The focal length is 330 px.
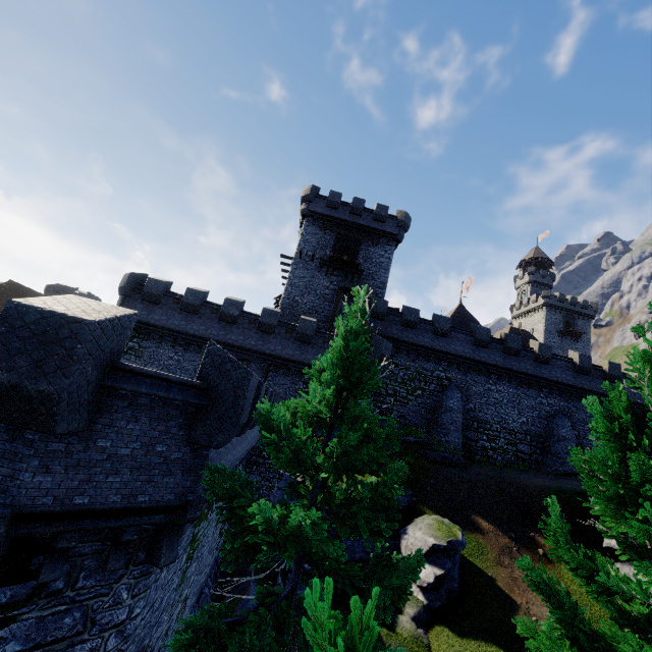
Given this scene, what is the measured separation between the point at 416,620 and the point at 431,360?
68.7ft

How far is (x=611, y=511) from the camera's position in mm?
5316

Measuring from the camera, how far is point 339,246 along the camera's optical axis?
34375mm

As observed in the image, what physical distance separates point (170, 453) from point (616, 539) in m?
8.95

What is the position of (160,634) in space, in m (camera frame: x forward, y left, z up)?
(9.90, 5.03, -9.36)

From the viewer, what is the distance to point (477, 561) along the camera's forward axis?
13.9 m

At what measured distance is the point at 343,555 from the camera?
19.9 ft

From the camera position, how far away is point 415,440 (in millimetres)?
22656

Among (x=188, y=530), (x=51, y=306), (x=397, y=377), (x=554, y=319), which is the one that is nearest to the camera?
(x=51, y=306)

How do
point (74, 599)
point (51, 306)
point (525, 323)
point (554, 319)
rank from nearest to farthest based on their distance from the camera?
point (51, 306), point (74, 599), point (554, 319), point (525, 323)

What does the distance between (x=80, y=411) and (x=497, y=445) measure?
31374mm

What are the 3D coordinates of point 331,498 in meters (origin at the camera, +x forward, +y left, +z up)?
(6.57, -0.11, -3.48)

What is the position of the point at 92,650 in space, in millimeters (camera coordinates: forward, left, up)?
(6281, 4505, -6252)

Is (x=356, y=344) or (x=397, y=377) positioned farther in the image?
(x=397, y=377)

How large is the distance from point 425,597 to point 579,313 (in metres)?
72.5

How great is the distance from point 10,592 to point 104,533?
1.37 metres

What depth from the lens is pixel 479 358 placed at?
1173 inches

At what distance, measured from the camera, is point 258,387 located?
10.4 metres

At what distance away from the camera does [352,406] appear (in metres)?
6.55

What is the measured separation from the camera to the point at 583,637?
4.74m

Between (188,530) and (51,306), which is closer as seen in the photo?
(51,306)

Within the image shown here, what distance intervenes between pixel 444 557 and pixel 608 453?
924 cm

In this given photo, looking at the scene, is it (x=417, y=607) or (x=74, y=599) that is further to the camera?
(x=417, y=607)
